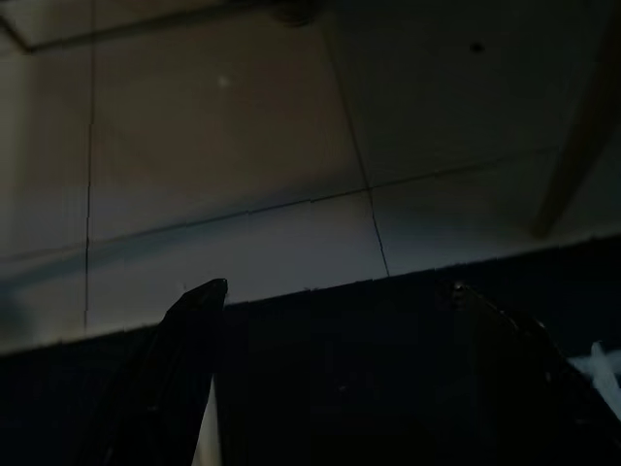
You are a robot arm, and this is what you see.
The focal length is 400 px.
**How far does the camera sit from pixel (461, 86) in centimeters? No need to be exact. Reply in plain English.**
From the lens, pixel (461, 86) is about 86 centimetres away.

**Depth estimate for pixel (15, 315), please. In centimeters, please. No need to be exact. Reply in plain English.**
The camera's distance to pixel (15, 315) comes out to 77 centimetres.

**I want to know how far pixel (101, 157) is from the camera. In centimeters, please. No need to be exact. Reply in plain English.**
From the viewpoint of this photo, pixel (101, 157) is 86 centimetres away.

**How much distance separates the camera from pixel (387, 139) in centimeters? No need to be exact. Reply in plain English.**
The depth of pixel (387, 139) is 84 centimetres.

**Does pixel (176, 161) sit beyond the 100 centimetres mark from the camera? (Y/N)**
N

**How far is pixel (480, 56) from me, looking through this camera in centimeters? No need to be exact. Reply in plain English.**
The camera's distance to pixel (480, 56) comes out to 88 centimetres.

